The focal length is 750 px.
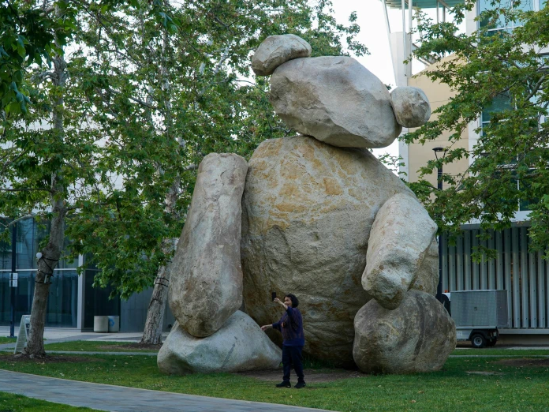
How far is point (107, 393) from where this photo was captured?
9092 millimetres

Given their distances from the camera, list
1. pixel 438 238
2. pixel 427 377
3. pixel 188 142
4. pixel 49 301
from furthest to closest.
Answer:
pixel 49 301, pixel 438 238, pixel 188 142, pixel 427 377

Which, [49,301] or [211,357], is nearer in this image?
[211,357]

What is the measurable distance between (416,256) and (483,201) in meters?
4.00

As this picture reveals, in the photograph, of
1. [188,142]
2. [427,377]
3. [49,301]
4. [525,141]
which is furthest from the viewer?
[49,301]

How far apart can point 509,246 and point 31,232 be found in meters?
20.8

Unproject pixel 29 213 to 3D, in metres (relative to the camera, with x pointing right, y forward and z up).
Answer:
(-6.14, 18.92, -0.19)

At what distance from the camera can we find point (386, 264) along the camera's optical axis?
9832 mm

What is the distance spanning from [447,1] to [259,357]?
21.6 meters

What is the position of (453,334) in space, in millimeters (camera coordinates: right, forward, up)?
(2686, 11197, -1919)

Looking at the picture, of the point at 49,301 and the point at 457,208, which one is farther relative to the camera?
the point at 49,301

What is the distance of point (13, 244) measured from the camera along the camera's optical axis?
26508mm

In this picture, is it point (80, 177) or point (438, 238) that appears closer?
point (80, 177)

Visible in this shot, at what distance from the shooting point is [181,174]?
14.5 meters

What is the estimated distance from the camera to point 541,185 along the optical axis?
12.0 metres

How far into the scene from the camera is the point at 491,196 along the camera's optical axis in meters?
13.3

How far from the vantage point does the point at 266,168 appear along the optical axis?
451 inches

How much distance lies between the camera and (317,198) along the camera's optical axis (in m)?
10.9

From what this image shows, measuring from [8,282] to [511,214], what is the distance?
26.9 m

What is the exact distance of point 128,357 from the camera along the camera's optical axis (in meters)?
16.2

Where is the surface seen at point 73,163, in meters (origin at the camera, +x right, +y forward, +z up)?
(-4.02, 15.11, 0.85)

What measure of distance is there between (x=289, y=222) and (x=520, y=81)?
5728 millimetres

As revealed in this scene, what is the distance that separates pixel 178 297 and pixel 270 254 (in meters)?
1.47
